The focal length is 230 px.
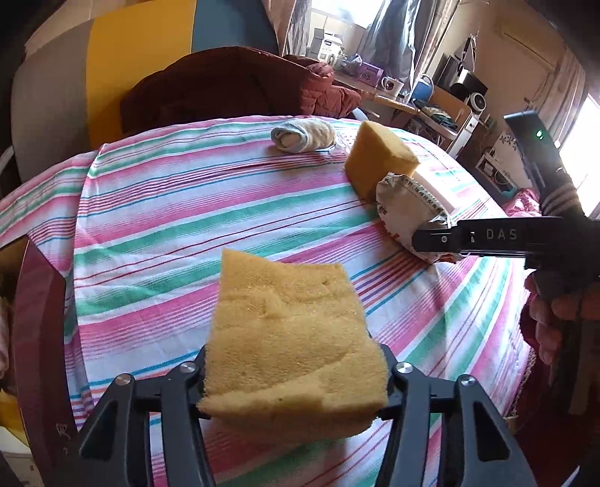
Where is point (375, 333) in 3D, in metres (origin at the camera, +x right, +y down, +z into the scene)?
(0.059, 0.053, 0.156)

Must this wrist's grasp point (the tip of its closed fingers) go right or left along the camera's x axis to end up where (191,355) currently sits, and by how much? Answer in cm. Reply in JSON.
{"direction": "left", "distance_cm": 6.1}

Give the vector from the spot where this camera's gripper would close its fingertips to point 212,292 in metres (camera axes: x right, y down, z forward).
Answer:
(-0.055, -0.014, 0.015)

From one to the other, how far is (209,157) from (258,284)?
20.6 cm

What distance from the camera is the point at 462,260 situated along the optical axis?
0.786 ft

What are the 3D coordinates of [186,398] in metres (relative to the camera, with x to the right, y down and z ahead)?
(-0.036, 0.045, 0.060)

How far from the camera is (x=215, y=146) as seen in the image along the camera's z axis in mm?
251

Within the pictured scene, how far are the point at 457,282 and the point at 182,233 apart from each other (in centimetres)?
28.1

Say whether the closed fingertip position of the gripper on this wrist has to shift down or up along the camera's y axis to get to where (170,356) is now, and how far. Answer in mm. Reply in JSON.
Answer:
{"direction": "down", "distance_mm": 21}

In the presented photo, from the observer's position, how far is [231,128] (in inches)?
11.28

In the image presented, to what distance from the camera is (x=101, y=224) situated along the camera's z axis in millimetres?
147

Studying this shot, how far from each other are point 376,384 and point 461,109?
89.87 inches

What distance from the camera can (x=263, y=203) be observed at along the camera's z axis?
209 mm

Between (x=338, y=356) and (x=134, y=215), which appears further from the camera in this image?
(x=134, y=215)

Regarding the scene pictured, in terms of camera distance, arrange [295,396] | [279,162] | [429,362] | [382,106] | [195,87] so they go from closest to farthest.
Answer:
[295,396], [429,362], [279,162], [195,87], [382,106]

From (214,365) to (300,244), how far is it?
0.133 m

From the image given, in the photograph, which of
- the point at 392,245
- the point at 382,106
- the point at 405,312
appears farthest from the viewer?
the point at 382,106

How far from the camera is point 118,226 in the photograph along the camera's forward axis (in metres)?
0.153

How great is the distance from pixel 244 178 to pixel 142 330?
0.173 meters

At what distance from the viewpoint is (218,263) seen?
16.0 cm

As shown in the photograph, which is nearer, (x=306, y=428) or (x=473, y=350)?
(x=306, y=428)

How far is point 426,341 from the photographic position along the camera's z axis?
0.161 m

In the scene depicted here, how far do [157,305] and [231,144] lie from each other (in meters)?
0.221

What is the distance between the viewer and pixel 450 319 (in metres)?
0.180

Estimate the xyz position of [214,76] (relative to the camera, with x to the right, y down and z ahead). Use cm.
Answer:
(-19.6, -45.1, 40.2)

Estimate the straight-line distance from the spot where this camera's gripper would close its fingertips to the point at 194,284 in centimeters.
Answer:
7.2

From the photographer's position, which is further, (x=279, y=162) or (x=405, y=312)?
(x=279, y=162)
